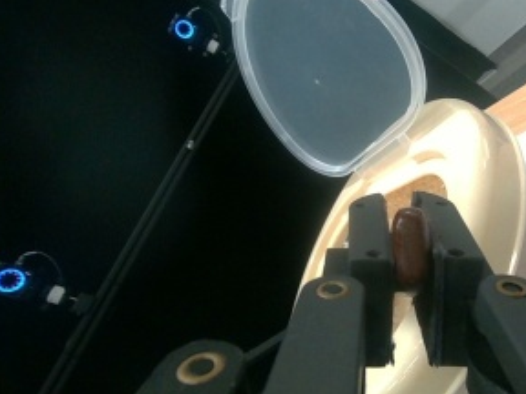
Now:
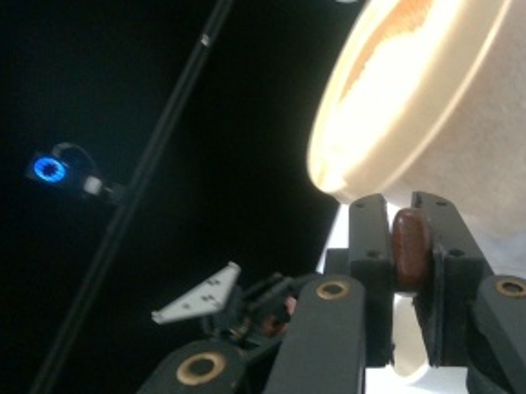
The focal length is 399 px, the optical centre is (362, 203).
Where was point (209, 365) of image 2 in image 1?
on the gripper
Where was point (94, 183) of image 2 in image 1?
[57, 292]
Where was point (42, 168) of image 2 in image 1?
[2, 280]
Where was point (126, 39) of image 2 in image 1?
[110, 143]
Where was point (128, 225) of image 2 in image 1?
[91, 337]
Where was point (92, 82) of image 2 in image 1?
[69, 187]
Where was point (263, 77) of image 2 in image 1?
[247, 177]
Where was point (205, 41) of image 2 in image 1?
[190, 145]
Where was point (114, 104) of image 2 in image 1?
[90, 208]
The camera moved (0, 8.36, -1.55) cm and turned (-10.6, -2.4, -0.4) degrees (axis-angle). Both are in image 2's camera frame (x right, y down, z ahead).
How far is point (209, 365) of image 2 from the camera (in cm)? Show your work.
In image 1: it moves with the camera, so can't triangulate
Depth by eye ≈ 5.8 cm
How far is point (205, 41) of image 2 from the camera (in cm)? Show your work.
In image 1: (190, 145)
Lens distortion: small
Without the rotation = (190, 145) rotated by (10.6, 2.4, 0.4) degrees = (203, 67)
Parallax in y = 67 - 41 = 26 px
Pixels from centre = 67 - 203 = -136 px
Depth = (focal length × move down - pixels from centre × move ahead) / parallax = (399 × 8.36 - (-136) × (-1.55)) / 26 = (3335.64 - 210.8) / 26 = 3124.84 / 26 = 120.2 cm
